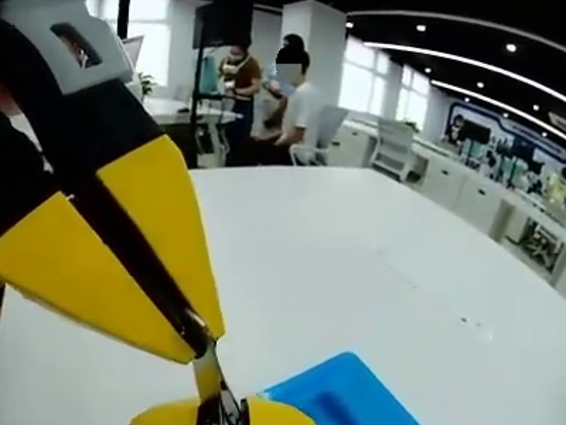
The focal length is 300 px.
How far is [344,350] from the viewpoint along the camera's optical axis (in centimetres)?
30.0

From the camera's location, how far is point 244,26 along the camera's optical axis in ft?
5.07

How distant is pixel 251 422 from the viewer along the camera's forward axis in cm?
7.2

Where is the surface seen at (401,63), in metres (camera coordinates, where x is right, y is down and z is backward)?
(2.407, -2.900, -4.996)

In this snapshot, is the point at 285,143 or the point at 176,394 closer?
the point at 176,394

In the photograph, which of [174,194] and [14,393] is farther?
[14,393]

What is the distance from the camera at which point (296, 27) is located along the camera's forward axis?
3367 mm

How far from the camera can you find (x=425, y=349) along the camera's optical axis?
321 mm

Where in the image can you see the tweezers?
(210,376)

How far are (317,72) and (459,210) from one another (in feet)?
7.94

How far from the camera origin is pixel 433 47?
3.71 m

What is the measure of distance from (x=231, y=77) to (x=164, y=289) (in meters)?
2.46

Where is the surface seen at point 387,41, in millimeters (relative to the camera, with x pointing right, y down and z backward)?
(1870, -2857, -4240)

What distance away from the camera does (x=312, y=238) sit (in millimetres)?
519

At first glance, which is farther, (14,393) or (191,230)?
(14,393)

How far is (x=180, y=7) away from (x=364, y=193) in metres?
4.03

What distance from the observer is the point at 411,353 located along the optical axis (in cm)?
31.0

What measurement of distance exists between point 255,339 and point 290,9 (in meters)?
4.20
